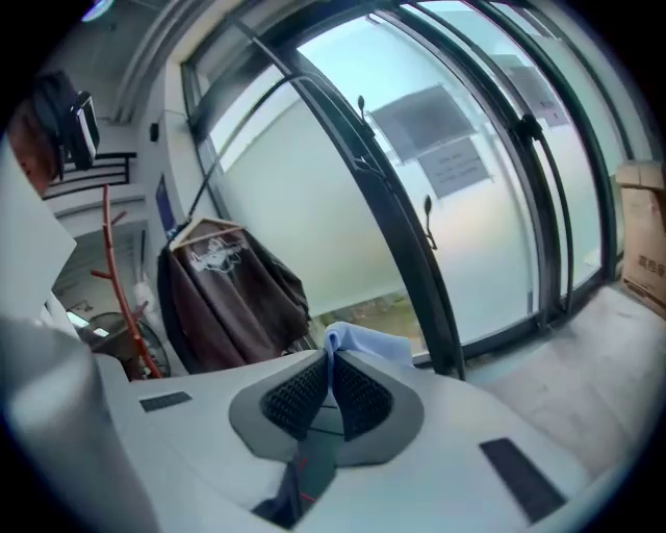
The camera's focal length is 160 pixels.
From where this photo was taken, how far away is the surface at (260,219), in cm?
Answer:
94.4 cm.
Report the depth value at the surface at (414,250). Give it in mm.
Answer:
637 mm.
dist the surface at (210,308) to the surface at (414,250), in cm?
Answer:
84.1 cm.
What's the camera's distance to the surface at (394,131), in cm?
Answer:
53.8 cm.
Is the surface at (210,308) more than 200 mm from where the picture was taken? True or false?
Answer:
True.
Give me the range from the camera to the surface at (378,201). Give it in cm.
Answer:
61.5 cm.
